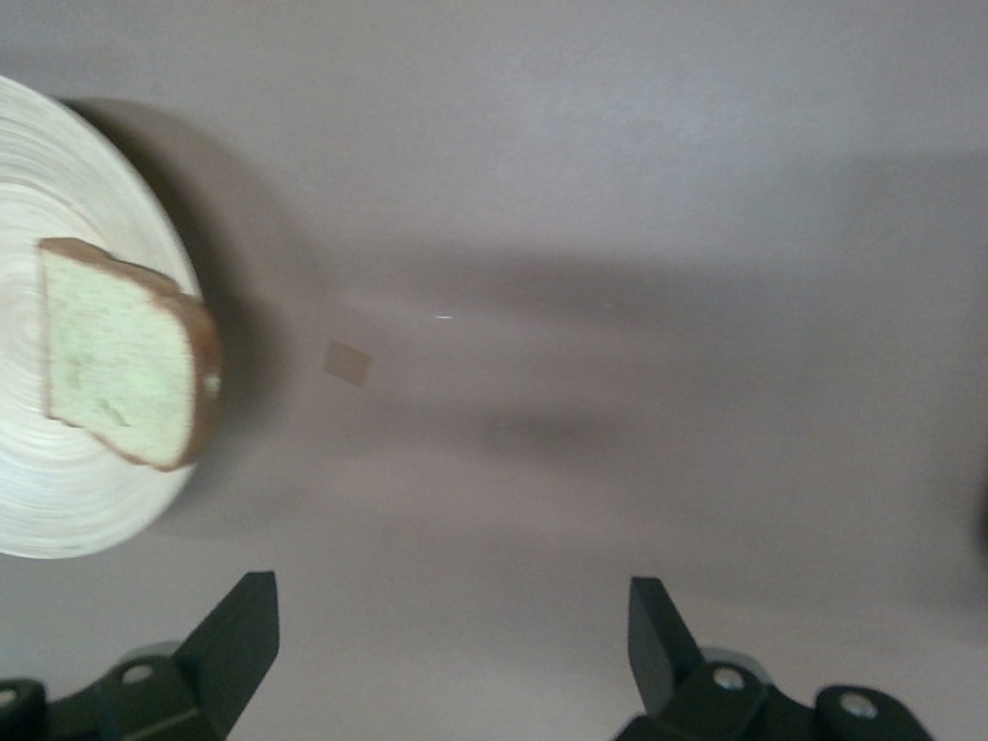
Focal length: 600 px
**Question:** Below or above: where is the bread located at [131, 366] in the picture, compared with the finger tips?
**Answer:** above

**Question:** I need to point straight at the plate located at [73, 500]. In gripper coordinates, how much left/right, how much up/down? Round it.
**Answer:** 0.29m left / 0.06m down

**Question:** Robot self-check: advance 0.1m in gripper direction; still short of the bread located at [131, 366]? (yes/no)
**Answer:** yes

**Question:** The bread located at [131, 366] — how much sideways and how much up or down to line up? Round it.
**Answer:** 0.21m left / 0.04m up

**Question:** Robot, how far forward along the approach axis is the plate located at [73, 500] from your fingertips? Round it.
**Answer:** 0.26m

